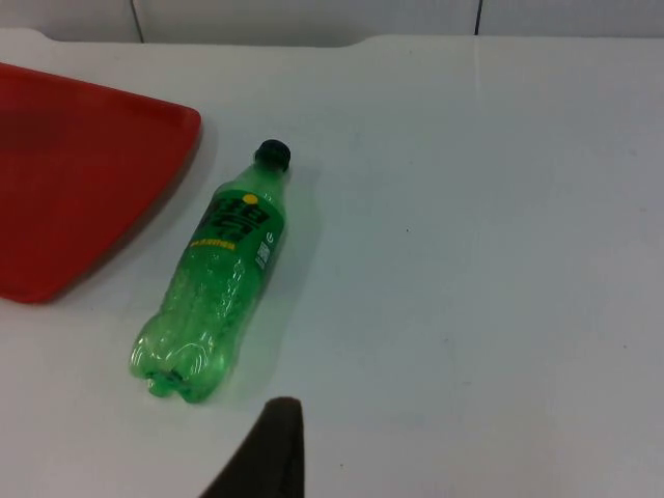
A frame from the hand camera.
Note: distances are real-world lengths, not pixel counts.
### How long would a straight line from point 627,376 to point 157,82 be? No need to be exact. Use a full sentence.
The straight-line distance between point 627,376 and point 157,82 is 540mm.

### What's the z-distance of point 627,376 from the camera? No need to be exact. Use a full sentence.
Looking through the camera, point 627,376 is about 432mm away.

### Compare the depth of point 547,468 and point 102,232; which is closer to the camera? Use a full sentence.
Between point 102,232 and point 547,468, the nearer to the camera turns out to be point 547,468.

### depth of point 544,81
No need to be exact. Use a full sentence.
The camera sees point 544,81 at a depth of 660mm.

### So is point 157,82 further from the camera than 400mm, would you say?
Yes.

